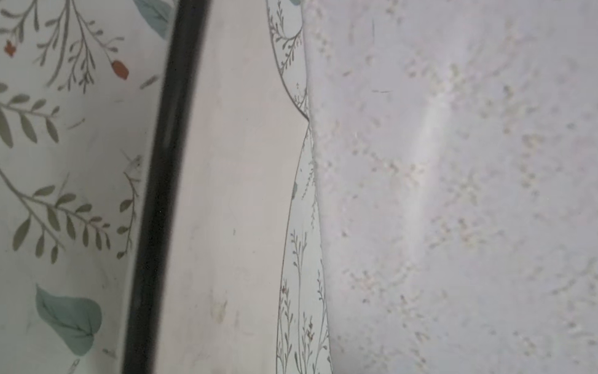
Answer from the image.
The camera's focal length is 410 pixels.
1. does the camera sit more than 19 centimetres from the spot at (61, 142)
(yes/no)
No.
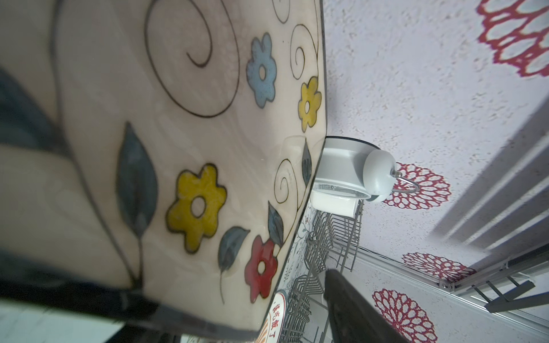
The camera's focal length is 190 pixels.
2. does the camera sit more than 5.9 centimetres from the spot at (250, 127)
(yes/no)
Yes.
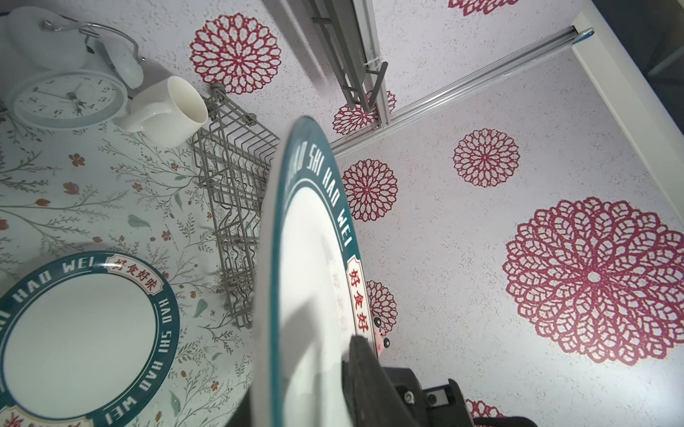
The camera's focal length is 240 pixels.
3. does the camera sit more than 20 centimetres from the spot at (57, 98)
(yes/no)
Yes.
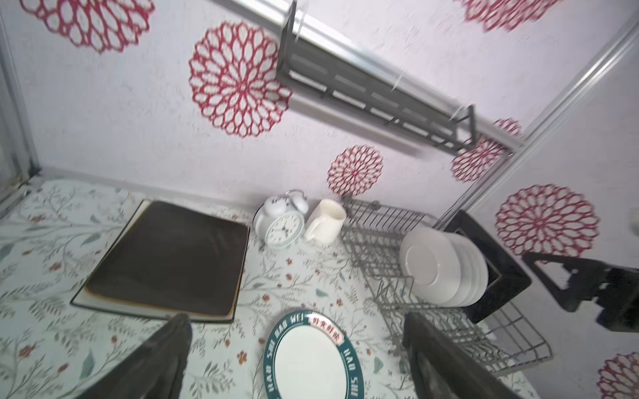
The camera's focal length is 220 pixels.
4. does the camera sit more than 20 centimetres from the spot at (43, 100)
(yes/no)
Yes.
